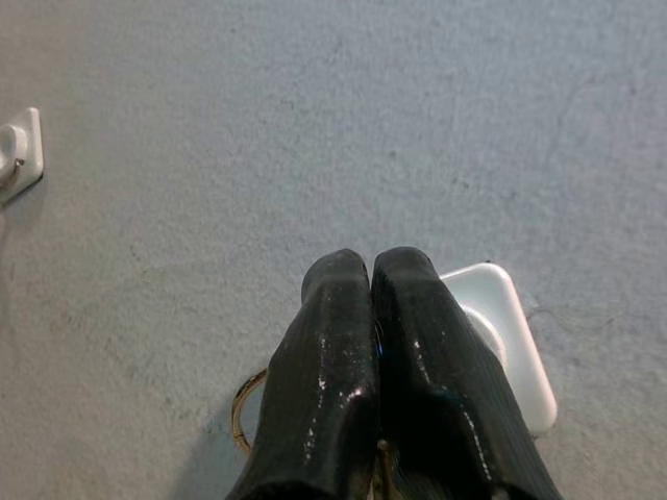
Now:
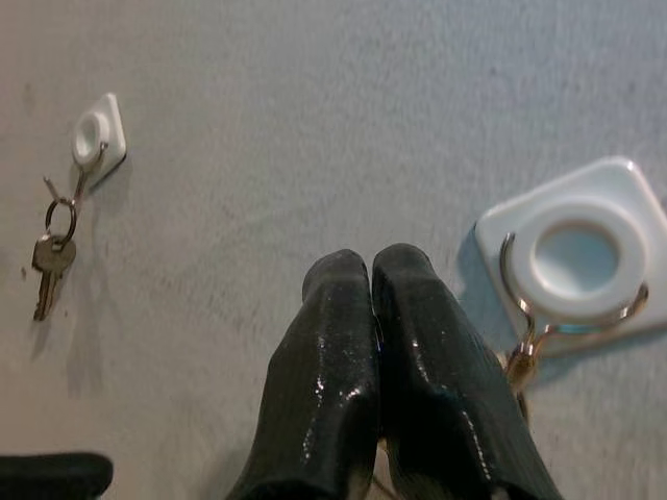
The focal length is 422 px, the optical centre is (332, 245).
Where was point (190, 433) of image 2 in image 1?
[71, 485]
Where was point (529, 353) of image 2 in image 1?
hidden
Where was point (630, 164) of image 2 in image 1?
[504, 271]
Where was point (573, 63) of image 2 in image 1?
[464, 160]
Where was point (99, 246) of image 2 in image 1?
[5, 267]
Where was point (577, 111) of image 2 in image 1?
[463, 210]
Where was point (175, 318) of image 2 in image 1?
[72, 357]
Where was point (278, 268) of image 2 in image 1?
[176, 321]
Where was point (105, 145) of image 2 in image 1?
[21, 162]
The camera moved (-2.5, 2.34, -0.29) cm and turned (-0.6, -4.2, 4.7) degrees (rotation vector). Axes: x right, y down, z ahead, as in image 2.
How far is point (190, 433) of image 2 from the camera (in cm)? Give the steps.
Match in image 1: (71, 485)
Lens distortion: small
Without the rotation = (71, 485) rotated by (0.6, 4.2, -4.7) degrees = (132, 488)
Disparity in x = 132 − 190 = -58 px
Pixels from centre = 132 − 332 = -200 px
Depth = (focal length × move right − pixels from centre × move ahead) ÷ disparity = (422 × (-2.5) − (-200) × (-0.29)) ÷ (-58) = (-1055 − 58) ÷ (-58) = -1113 ÷ (-58) = 19.2 cm
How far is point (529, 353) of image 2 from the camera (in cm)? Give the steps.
Match in image 1: hidden, so can't triangulate
Estimated depth ≈ 11.6 cm
